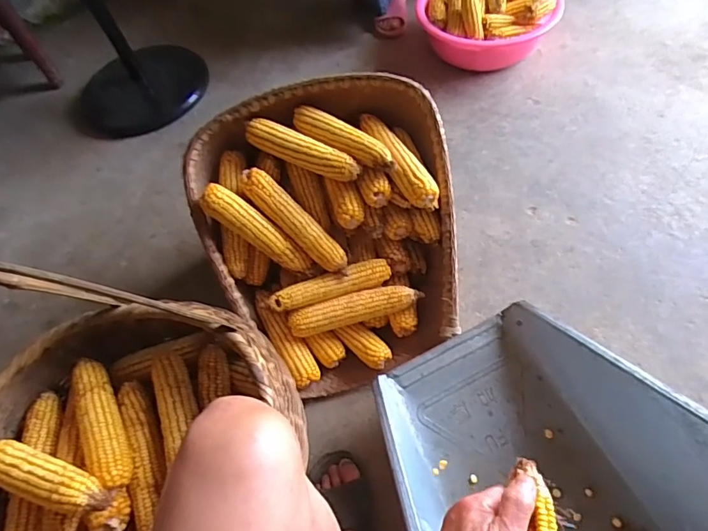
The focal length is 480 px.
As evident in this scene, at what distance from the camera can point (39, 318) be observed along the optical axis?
38.43 inches

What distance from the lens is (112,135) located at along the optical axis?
3.984 ft

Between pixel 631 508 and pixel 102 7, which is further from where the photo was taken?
pixel 102 7

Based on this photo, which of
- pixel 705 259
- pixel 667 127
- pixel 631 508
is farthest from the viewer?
pixel 667 127

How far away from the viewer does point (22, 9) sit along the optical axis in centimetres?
138.6

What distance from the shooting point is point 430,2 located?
123.1 cm

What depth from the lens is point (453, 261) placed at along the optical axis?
79.7cm

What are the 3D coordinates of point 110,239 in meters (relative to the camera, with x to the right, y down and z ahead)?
(-0.535, -0.058, 1.043)

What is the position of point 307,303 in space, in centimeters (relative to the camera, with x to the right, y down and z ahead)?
(-8.0, 6.5, 81.3)

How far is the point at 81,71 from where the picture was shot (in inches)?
54.72

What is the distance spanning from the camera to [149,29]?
152.9cm

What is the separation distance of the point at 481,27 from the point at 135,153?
0.907 metres

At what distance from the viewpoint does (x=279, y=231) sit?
0.795 m

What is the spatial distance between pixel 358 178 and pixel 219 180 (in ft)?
0.831

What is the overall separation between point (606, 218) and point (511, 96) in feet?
1.387

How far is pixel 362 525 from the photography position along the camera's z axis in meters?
0.708

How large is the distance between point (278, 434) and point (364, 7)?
1513 mm

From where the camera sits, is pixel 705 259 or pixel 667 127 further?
pixel 667 127

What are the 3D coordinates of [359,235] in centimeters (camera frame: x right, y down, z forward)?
(1.0, -5.5, 85.9)

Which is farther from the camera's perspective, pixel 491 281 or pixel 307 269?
pixel 491 281

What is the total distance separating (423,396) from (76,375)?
1.678 feet

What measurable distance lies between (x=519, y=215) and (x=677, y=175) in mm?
356

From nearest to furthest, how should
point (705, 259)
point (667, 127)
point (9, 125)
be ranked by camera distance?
point (705, 259) → point (667, 127) → point (9, 125)
